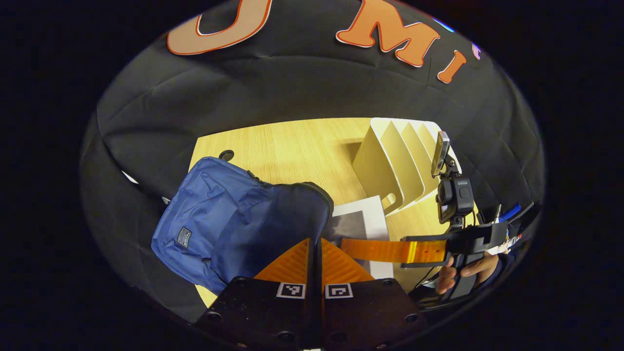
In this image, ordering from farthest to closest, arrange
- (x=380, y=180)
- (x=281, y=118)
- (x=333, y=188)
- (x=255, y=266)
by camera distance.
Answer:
(x=281, y=118)
(x=333, y=188)
(x=380, y=180)
(x=255, y=266)

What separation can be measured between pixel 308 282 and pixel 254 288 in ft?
0.108

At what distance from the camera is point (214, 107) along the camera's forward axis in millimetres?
391

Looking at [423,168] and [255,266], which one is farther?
[423,168]

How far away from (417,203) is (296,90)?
1.945ft

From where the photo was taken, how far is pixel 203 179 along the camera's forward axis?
287mm

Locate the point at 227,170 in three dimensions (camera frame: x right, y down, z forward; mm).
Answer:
(-184, -27, 310)

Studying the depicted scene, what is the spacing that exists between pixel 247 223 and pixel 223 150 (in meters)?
0.367

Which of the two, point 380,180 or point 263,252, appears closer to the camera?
point 263,252

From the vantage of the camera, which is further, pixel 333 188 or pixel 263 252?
pixel 333 188

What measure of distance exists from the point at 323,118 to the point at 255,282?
67.1 cm

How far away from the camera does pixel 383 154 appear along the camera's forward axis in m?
0.334

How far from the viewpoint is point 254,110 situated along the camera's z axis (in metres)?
0.474

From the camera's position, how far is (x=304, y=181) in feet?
1.498

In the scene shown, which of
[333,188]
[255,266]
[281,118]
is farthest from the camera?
[281,118]

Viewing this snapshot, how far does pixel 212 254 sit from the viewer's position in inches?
8.73

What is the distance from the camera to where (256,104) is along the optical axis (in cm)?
44.9

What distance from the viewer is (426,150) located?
36.2 cm

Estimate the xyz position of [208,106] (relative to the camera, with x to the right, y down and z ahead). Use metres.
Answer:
(-0.339, -0.282, 0.374)

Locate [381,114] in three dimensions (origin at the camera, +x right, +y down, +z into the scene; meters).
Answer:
(0.345, -0.372, 0.642)

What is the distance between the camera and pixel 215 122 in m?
0.465

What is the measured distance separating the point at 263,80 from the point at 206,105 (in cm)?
20.8

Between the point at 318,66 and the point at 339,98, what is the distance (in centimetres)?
18.4
